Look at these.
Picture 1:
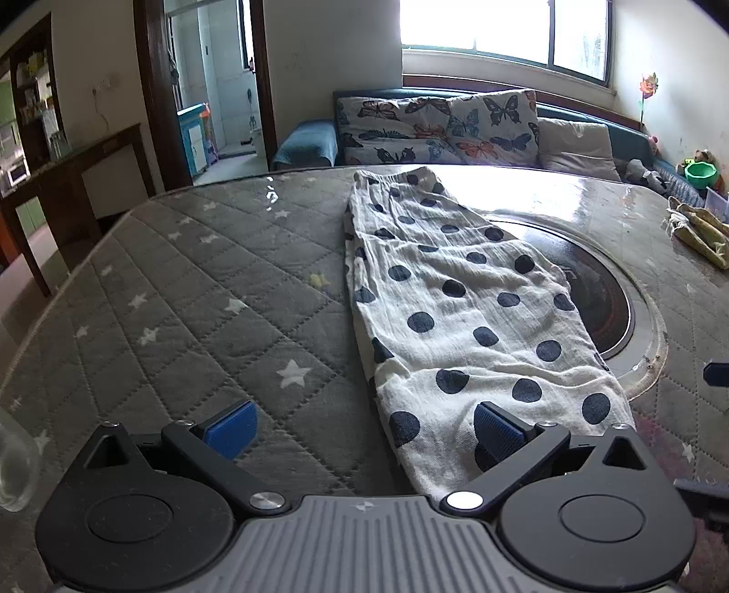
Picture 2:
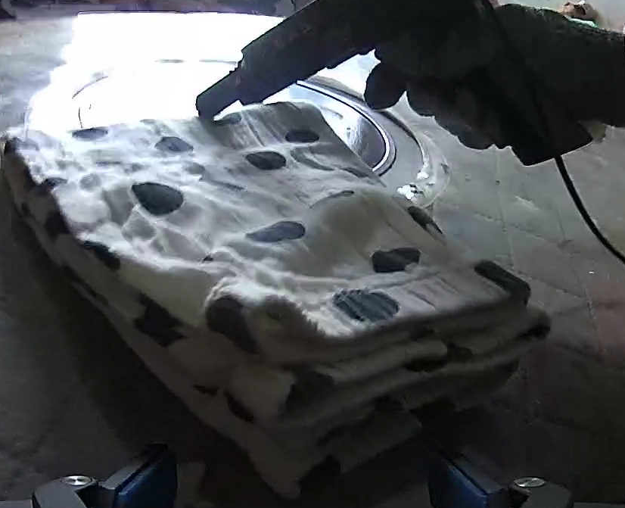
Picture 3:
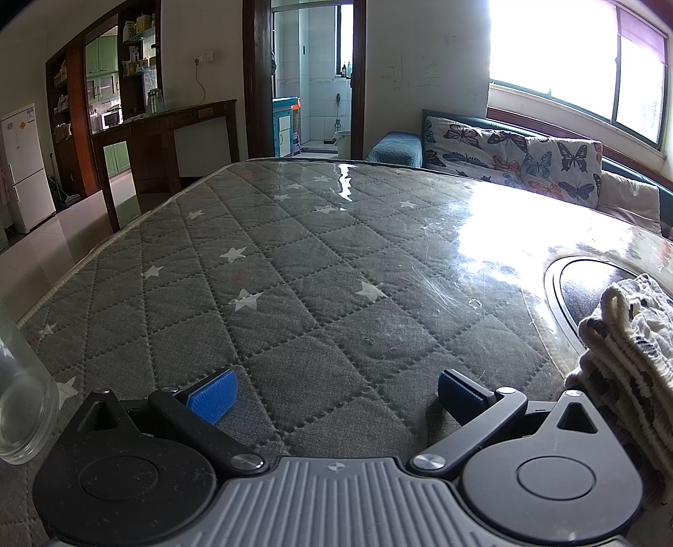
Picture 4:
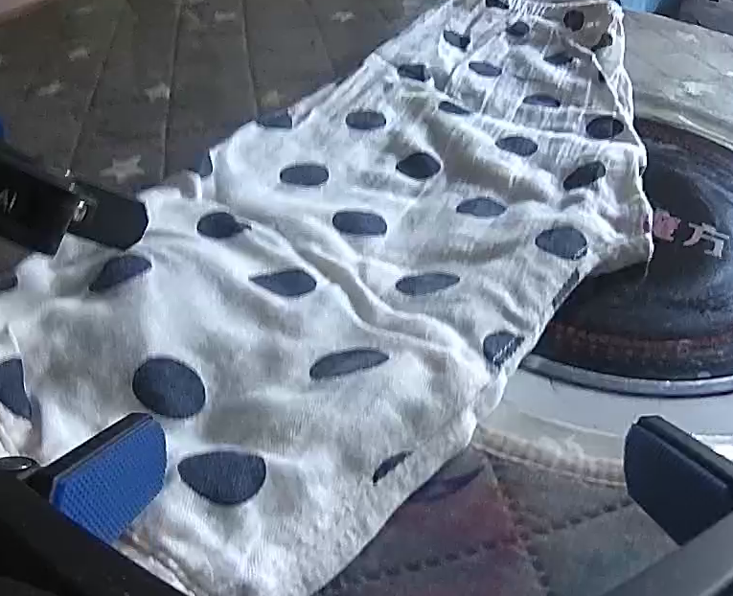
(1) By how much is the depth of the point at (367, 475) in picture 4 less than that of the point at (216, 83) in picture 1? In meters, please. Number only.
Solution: 2.8
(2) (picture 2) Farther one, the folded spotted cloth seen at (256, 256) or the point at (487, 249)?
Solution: point at (487, 249)
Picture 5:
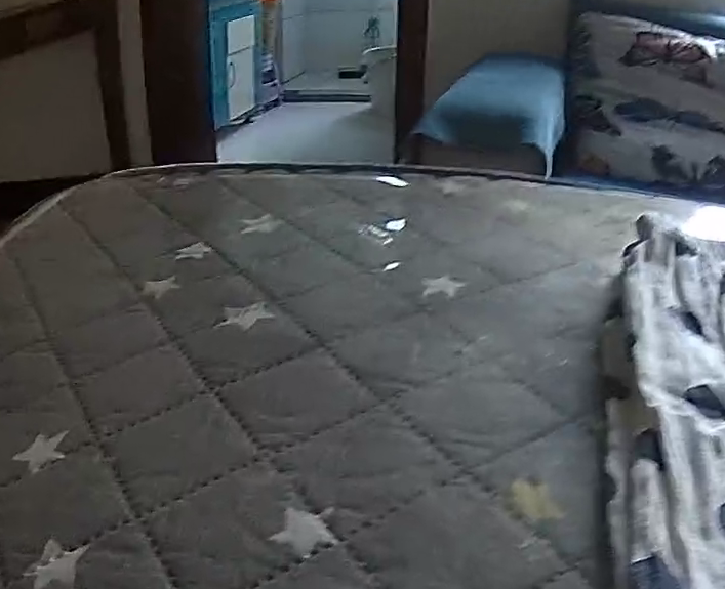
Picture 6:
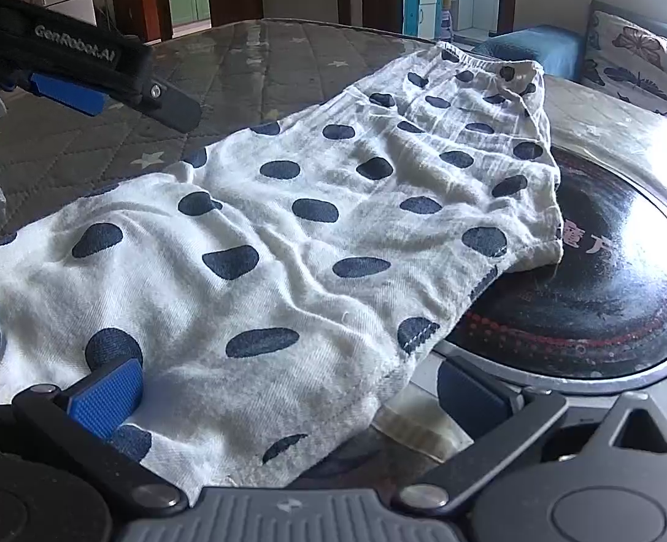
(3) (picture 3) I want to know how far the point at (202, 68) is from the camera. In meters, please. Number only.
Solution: 1.7
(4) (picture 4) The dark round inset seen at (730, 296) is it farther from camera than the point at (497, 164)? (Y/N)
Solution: N
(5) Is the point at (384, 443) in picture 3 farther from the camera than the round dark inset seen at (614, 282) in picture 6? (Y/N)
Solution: N
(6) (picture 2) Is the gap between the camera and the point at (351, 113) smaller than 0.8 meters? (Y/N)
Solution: Y
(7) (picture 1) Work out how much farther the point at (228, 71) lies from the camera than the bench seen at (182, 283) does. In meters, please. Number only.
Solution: 2.6
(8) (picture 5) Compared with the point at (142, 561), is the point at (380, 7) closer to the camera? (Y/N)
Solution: N
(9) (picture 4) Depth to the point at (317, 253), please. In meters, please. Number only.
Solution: 0.3
